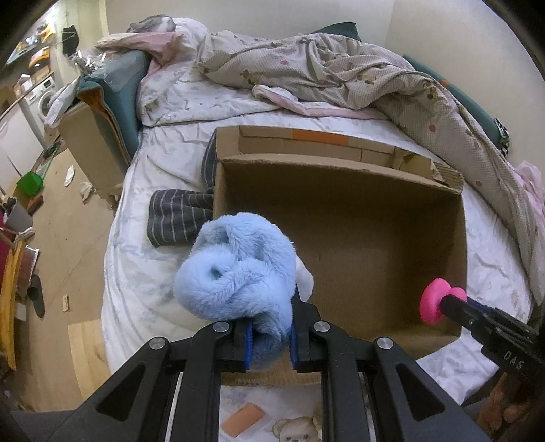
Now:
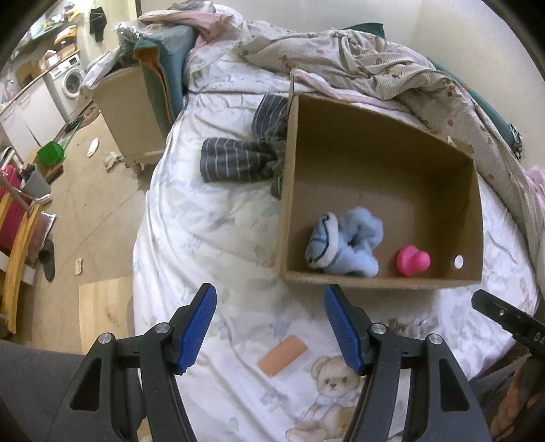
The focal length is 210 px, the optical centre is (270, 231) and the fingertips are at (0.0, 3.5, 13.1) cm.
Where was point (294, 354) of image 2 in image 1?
[254, 419]
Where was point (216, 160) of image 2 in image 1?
[162, 223]
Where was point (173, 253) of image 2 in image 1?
[133, 327]
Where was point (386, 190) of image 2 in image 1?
[352, 240]
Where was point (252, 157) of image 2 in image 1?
[199, 215]
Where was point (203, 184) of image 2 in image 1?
[153, 249]
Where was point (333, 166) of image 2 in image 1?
[286, 222]
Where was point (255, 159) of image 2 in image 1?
[202, 217]
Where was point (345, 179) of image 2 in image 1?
[301, 236]
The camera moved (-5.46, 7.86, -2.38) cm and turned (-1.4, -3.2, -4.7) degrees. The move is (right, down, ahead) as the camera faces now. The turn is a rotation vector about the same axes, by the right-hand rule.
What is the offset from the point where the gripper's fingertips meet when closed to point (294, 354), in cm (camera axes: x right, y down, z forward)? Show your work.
Same point in image 1: (254, 419)
Lens distortion: too large to triangulate
Estimated depth: about 20.3 cm
Right of the camera: about 2.7 cm
Down from the camera: about 13.6 cm
Offset = (right, down, depth) - fingertips = (2.7, 13.6, 20.3) - (0.0, 3.5, 13.1) = (2.7, 10.1, 7.2) cm
Between the fingers? no
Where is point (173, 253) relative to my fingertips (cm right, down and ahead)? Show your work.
Same point in image 1: (133, 327)
Lens distortion: too large to triangulate
Estimated depth: about 25.1 cm
Right of the camera: about -12.5 cm
Down from the camera: about 2.9 cm
Offset = (right, down, depth) - fingertips = (-12.5, 2.9, 25.1) - (0.0, 3.5, 13.1) = (-12.5, -0.6, 12.0) cm
Between the fingers? no
